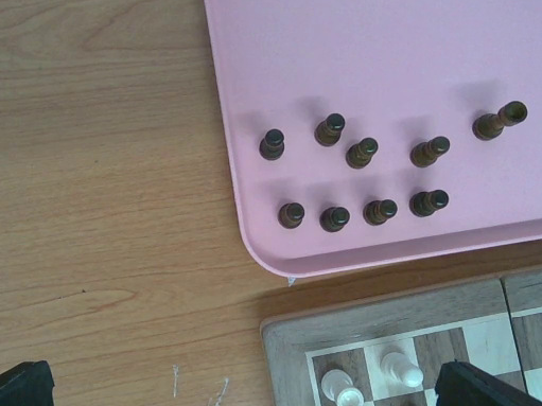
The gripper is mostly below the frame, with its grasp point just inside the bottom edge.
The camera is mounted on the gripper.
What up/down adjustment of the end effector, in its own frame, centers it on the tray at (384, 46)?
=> up: 7.3 cm
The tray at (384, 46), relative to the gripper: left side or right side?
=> right
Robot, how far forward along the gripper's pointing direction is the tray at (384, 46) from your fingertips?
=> 22.9 cm
